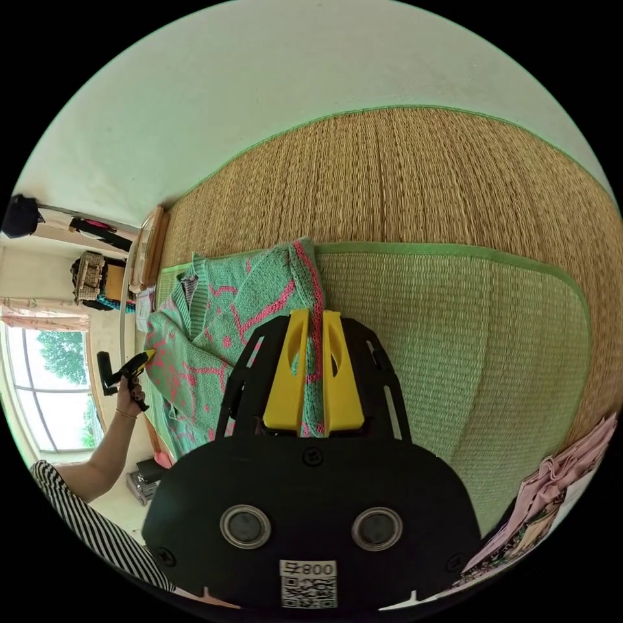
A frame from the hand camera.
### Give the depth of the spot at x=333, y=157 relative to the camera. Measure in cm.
Its depth is about 23.7 centimeters.

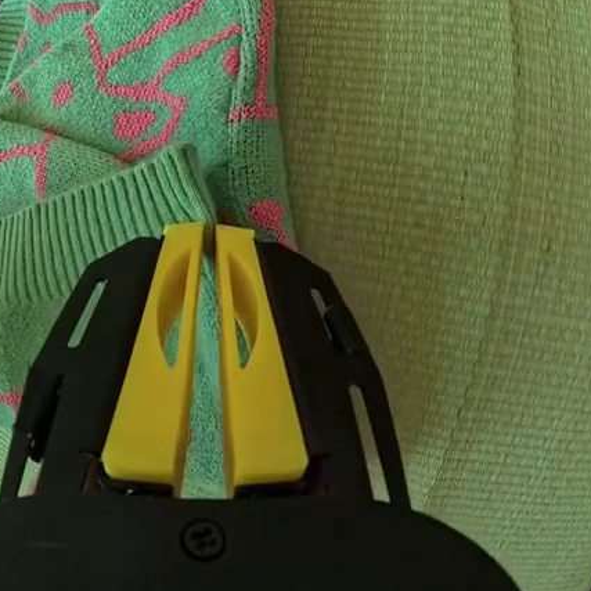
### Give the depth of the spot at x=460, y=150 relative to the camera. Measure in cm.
Its depth is about 24.8 centimeters.

